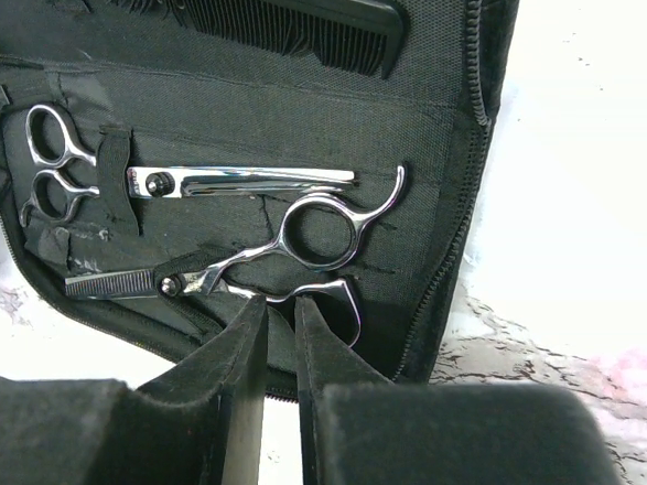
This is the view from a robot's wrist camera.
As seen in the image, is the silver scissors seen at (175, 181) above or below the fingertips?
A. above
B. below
A
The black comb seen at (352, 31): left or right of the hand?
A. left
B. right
B
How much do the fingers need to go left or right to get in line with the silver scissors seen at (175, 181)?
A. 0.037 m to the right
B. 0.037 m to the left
B
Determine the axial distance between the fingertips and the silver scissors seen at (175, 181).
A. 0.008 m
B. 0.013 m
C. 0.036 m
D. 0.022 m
C
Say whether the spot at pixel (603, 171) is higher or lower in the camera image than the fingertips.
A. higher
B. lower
A
